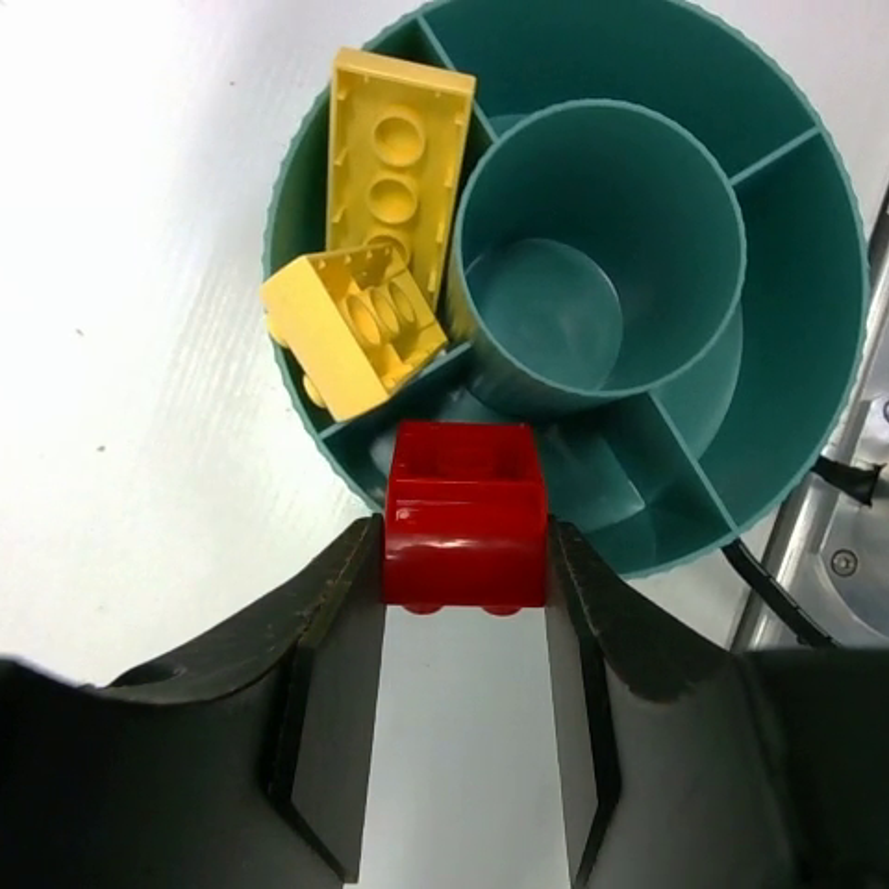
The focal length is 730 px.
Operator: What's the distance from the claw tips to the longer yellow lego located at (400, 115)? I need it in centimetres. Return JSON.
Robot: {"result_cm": 9.7}
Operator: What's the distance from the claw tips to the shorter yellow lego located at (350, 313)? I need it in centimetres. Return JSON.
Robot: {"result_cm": 5.3}
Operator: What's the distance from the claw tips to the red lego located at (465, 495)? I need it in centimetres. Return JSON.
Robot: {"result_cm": 0.9}
